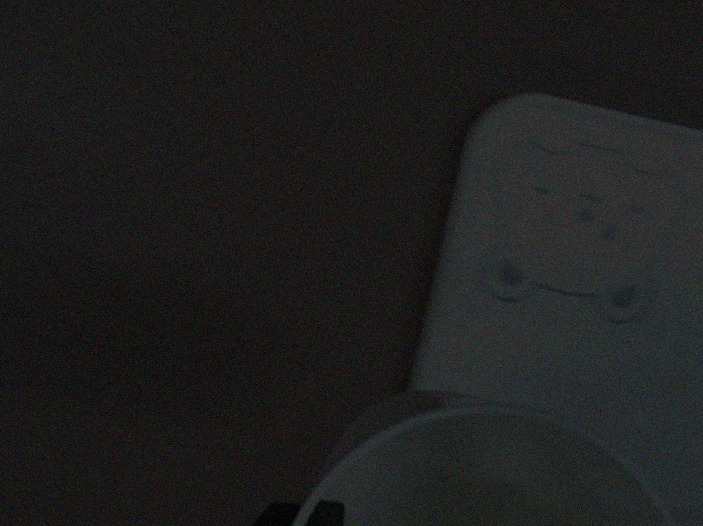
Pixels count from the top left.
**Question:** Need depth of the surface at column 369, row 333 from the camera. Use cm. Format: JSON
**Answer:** {"estimate_cm": 36}

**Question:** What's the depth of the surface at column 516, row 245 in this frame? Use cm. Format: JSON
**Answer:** {"estimate_cm": 36}

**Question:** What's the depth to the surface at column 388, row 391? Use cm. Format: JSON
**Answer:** {"estimate_cm": 36}

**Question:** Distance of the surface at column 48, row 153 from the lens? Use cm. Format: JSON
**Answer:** {"estimate_cm": 34}

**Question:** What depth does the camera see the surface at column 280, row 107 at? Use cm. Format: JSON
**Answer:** {"estimate_cm": 35}

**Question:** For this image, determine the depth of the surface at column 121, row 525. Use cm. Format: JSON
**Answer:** {"estimate_cm": 36}

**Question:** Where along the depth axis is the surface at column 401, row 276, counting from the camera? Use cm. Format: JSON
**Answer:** {"estimate_cm": 36}

